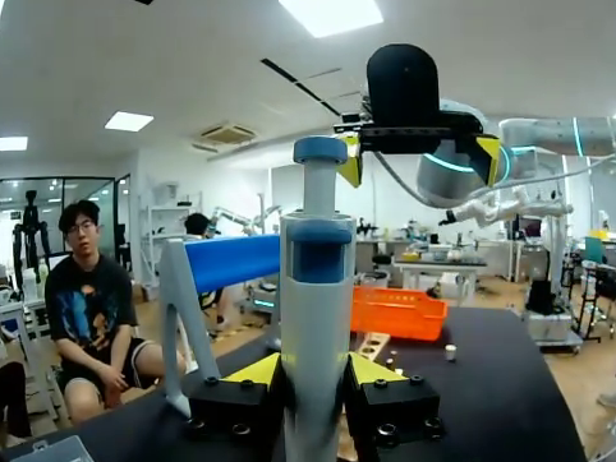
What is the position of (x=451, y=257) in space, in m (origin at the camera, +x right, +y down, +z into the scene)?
(1.041, 0.174, 1.768)

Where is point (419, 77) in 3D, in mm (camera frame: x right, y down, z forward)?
(104, -149, 212)

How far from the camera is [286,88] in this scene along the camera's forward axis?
9.284ft

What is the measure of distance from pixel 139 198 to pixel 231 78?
2883 millimetres

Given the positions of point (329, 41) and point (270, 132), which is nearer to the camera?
point (329, 41)

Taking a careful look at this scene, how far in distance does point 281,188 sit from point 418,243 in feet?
13.597

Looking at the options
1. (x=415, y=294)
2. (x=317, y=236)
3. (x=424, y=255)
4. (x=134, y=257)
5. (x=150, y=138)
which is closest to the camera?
(x=317, y=236)

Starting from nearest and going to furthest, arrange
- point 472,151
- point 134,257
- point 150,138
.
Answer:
1. point 472,151
2. point 150,138
3. point 134,257

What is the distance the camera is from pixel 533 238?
384.5 cm

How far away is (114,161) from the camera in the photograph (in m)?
4.455

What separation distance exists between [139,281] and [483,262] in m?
4.992

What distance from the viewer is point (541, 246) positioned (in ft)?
10.362

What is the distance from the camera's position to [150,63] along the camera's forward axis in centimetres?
186.1

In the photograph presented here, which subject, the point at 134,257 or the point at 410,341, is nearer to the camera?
the point at 410,341

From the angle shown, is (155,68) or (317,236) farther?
(155,68)

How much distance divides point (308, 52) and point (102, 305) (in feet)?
8.168

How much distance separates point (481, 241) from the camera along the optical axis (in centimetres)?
409.3

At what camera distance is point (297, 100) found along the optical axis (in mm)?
3147

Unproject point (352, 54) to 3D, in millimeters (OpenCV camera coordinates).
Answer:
(398, -1665, 2122)

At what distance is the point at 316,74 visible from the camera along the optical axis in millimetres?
2524

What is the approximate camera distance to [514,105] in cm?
251.9

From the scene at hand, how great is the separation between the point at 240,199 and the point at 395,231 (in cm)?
352.8

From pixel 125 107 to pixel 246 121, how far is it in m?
1.785
